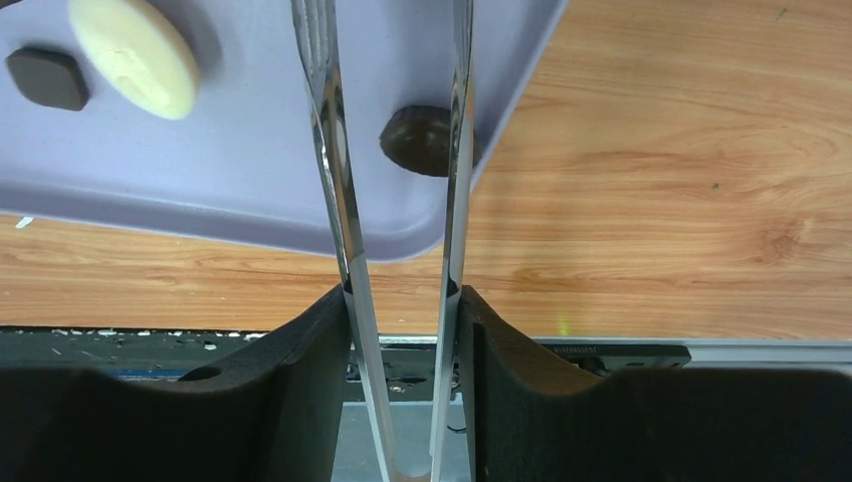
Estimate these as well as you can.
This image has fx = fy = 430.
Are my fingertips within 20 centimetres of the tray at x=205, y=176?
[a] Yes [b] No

[a] Yes

